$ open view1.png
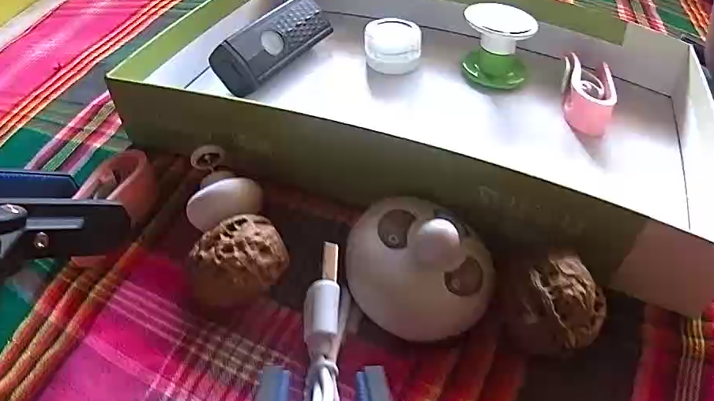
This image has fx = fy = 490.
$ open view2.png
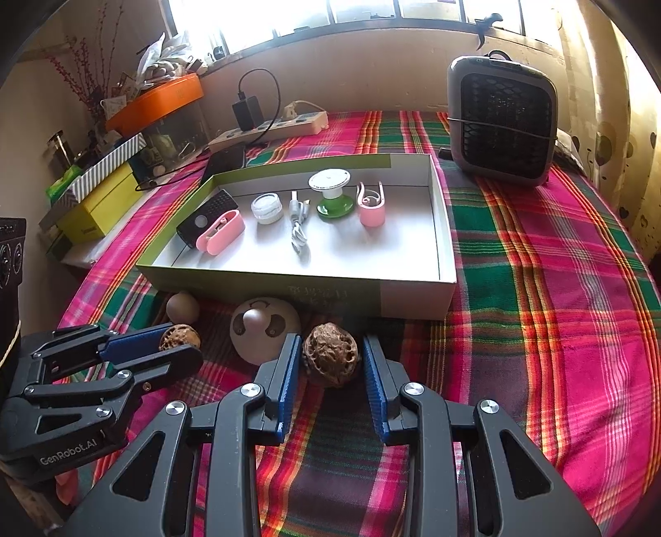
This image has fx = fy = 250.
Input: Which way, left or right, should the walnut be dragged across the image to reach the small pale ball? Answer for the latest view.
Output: left
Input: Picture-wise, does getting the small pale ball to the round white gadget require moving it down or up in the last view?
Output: up
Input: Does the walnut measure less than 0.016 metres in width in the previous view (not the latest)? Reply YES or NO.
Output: NO
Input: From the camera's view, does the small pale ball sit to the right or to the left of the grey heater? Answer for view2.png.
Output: left
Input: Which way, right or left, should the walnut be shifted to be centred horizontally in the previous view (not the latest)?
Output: right
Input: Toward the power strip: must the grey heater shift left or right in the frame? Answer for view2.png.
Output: left
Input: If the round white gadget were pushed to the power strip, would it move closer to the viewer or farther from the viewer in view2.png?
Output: farther
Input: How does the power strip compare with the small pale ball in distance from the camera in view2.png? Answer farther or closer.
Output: farther
